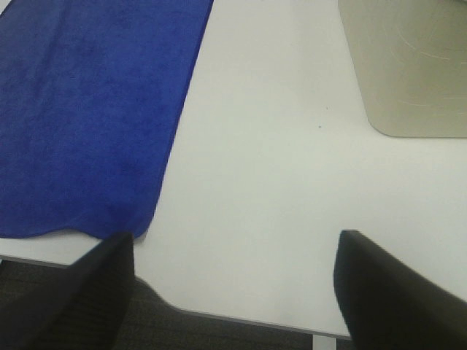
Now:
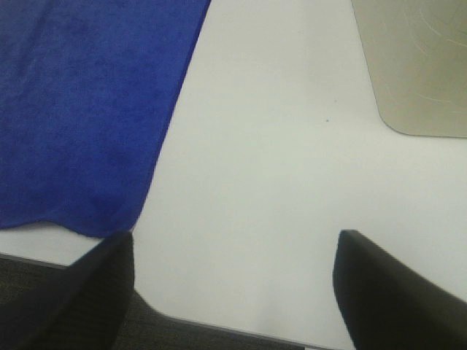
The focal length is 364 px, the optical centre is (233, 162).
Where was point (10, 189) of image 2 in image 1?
[34, 202]
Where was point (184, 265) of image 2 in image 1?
[194, 263]
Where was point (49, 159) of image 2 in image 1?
[68, 172]
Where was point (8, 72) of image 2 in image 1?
[25, 94]
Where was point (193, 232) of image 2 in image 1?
[201, 233]
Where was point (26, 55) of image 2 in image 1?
[41, 77]
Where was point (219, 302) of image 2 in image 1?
[226, 295]
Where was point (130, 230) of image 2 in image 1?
[144, 234]
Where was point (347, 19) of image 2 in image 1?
[336, 30]
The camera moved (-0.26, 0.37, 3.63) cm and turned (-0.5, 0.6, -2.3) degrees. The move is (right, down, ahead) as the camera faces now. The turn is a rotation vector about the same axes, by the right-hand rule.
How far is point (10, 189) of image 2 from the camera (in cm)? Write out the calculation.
Match in image 1: (34, 202)
Lens distortion: small
With the camera's turn undone = (34, 202) rotated by (0.5, -0.6, 2.3) degrees = (28, 191)
Disparity in x = 28 − 10 = 18 px
Pixels from centre = 28 − 233 = -205 px
Depth = (focal length × move right − pixels from centre × move ahead) / disparity = (364 × (-0.26) − (-205) × 3.63) / 18 = (-94.64 − (-744.15)) / 18 = 649.51 / 18 = 36.1 cm
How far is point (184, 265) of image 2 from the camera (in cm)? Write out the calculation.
Match in image 1: (194, 263)
Lens distortion: small
With the camera's turn undone = (194, 263) rotated by (0.5, -0.6, 2.3) degrees = (186, 258)
Disparity in y = 258 − 265 = -7 px, too small to triangulate
Depth ≈ 32.7 cm
